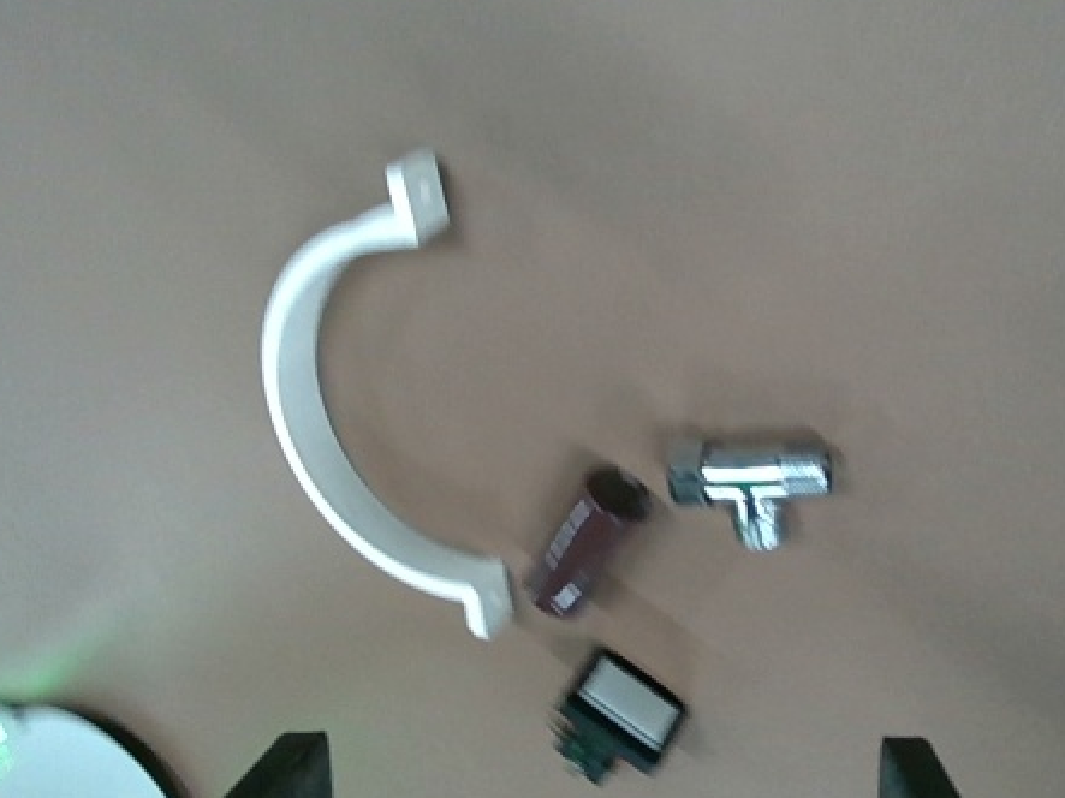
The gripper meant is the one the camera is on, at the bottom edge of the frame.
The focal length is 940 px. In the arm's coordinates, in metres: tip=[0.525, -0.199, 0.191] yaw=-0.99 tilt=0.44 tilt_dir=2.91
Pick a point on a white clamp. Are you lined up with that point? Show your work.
White clamp: at (304, 414)
Where the gripper would land: (810, 407)
Offset right in the image ≈ -0.218 m
Offset up in the image ≈ -0.021 m
Image right, in the arm's axes = (cos(yaw), sin(yaw)) = (cos(-0.99), sin(-0.99)) = (0.549, -0.836)
Image up, in the arm's axes = (-sin(yaw), cos(yaw)) = (0.836, 0.549)
Move = offset right · image right + offset up · image up = -0.218 · (0.549, -0.836) + (-0.021) · (0.836, 0.549) = (-0.137, 0.171) m
Target = tip + move = (0.525, -0.199) + (-0.137, 0.171) = (0.388, -0.028) m
Distance to move = √((-0.137)² + 0.171²) = 0.219 m
Lined up (within 0.02 m)? 0.219 ≥ 0.02, so no
